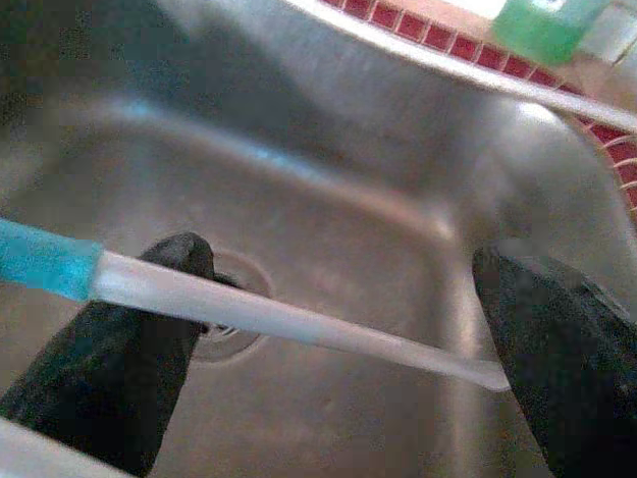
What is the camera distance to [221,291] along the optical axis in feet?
0.248

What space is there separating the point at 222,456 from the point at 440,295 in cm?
20.0

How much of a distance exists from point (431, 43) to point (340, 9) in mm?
69

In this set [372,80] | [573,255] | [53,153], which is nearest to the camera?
[573,255]

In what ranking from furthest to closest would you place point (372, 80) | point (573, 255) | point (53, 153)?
point (53, 153), point (372, 80), point (573, 255)

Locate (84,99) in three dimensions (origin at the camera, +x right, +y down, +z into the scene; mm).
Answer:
(-189, -113, 325)

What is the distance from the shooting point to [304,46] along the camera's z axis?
0.896 ft

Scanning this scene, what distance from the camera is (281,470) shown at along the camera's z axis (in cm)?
24.1

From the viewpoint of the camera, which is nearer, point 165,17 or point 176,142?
point 165,17

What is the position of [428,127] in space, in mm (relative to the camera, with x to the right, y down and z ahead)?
(78, -80, 288)

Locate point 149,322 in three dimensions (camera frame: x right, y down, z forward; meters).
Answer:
(-0.028, 0.014, 0.067)

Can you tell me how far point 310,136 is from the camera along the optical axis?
0.322 meters

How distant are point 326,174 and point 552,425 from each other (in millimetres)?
290

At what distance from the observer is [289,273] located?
326mm

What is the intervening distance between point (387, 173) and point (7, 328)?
0.924 ft

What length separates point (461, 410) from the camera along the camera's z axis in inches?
10.69

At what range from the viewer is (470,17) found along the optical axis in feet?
1.029

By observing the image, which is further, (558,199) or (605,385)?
(558,199)

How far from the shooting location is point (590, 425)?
0.063 meters

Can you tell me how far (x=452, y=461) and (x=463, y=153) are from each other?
20.6cm

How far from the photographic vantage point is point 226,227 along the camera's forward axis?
33.6 cm

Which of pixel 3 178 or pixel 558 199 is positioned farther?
pixel 3 178

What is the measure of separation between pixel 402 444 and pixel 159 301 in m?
0.247
